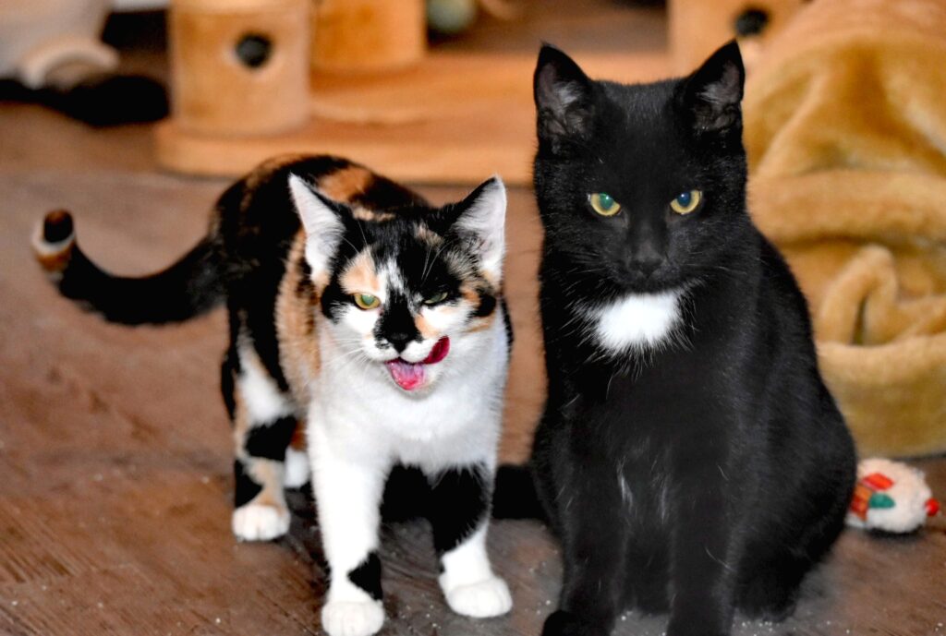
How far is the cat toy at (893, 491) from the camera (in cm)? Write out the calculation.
Endpoints: (848, 511), (940, 511)
Physical size ≈ 5.4 cm
Size in pixels = 940 − 848 = 92 px
Focal length ≈ 2720 px
Distance from the camera = focal length × physical size / size in pixels = 2720 × 5.4 / 92 = 159.7 cm
